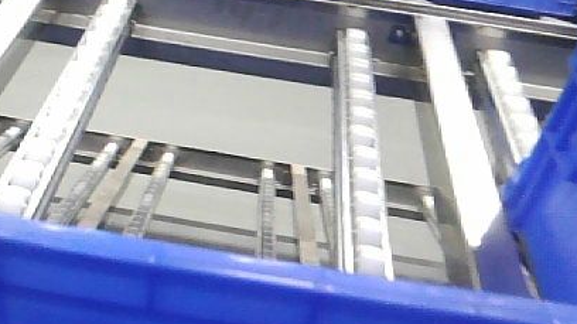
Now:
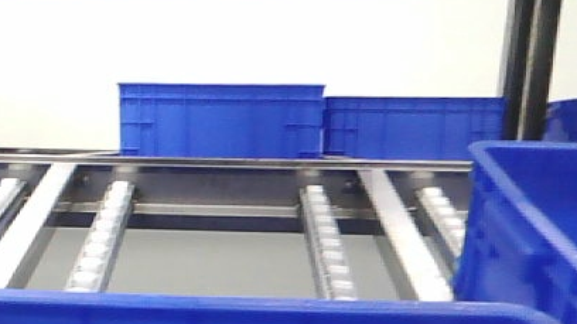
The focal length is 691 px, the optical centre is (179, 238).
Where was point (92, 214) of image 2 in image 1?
[80, 31]
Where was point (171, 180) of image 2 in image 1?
out of view
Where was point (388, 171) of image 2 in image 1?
[450, 22]
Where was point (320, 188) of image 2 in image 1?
[362, 34]
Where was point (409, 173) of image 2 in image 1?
[476, 28]
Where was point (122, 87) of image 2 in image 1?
out of view
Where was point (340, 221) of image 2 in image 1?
[379, 79]
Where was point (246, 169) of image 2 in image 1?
out of view
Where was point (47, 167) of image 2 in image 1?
out of view
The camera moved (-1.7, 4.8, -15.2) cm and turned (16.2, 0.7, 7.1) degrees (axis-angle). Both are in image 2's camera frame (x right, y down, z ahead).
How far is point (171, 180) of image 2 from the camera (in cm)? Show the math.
Match in image 1: out of view, so can't triangulate
Depth by eye ≈ 105.9 cm
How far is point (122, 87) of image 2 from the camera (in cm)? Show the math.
Match in image 1: out of view, so can't triangulate
Depth by eye ≈ 136.1 cm
